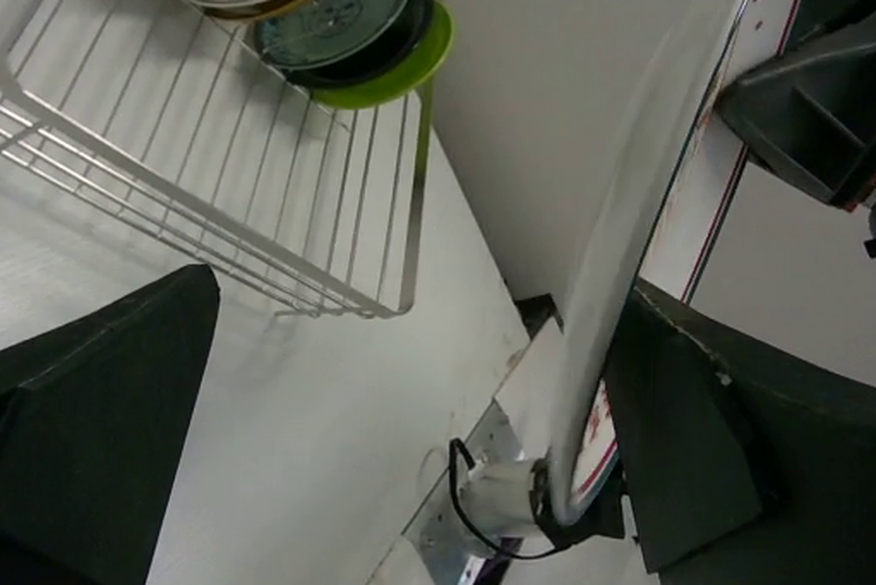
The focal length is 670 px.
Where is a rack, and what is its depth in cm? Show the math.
Pixel: (136, 100)
Opposite edges: (23, 17), (419, 235)
Span in pixels = sqrt((419 - 23)**2 + (235 - 17)**2) = 452 px
Physical span ~ 30.9 cm
Depth = focal length * physical span / span in pixels = 670 * 30.9 / 452 = 45.8 cm
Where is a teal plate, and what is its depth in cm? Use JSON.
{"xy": [330, 28], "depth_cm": 55.7}
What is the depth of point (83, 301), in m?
0.402
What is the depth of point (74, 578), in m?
0.091
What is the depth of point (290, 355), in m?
0.519
